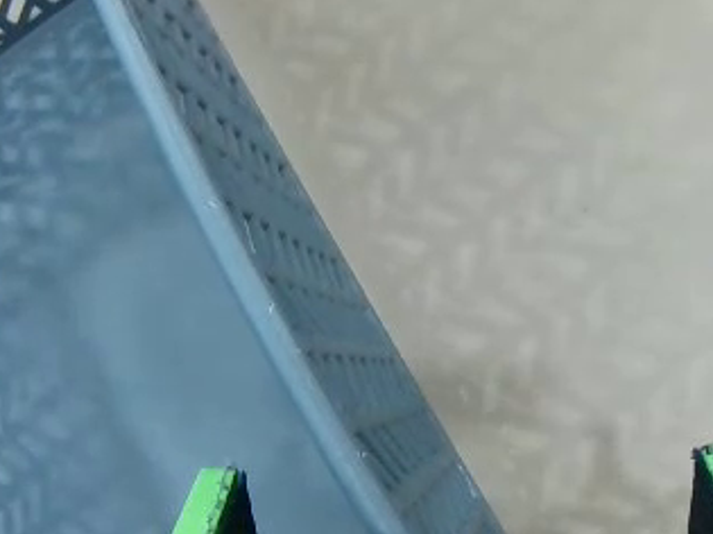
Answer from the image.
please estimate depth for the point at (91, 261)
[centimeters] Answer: I'd estimate 28.1cm.
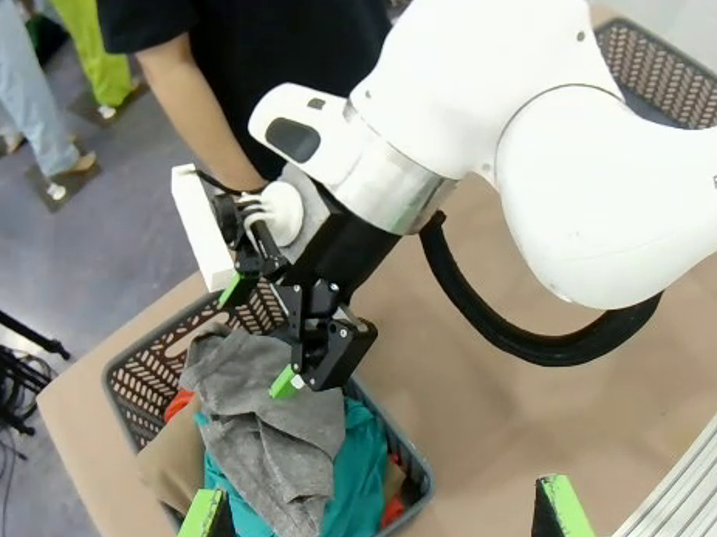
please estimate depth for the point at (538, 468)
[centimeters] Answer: I'd estimate 56.0cm.
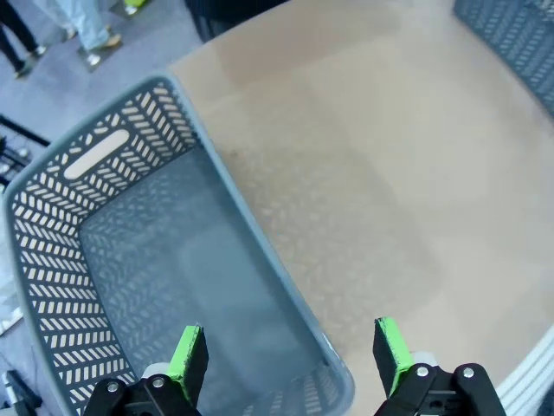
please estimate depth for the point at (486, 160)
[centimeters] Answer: I'd estimate 32.1cm.
